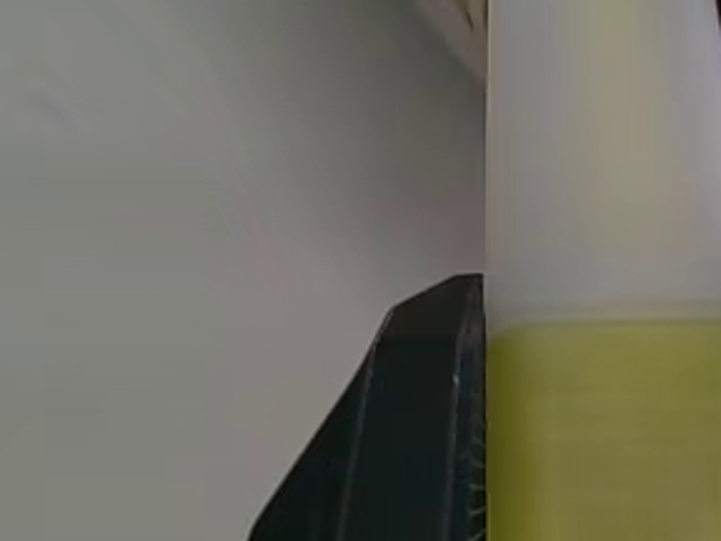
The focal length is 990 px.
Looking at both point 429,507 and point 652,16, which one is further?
point 652,16

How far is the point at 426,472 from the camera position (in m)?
0.066

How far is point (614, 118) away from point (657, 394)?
0.028 meters

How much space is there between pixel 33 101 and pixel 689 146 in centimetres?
10.0

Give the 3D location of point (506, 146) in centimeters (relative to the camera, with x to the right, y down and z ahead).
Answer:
(1.4, -1.2, 9.3)

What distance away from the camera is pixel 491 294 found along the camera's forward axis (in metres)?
0.085

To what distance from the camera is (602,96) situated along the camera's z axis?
0.303 feet

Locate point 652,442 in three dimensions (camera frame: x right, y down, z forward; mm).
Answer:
(22, 13, 74)

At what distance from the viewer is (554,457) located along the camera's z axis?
0.074m

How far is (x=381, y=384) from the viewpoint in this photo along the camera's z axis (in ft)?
0.246

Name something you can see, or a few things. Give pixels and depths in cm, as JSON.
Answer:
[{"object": "highlighter", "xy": [627, 502], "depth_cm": 7.2}]

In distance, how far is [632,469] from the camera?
7.3 centimetres

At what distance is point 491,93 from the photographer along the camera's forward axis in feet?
0.319

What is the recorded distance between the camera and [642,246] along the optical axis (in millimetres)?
83

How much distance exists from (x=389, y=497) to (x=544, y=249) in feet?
0.096

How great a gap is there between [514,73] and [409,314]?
0.028 metres
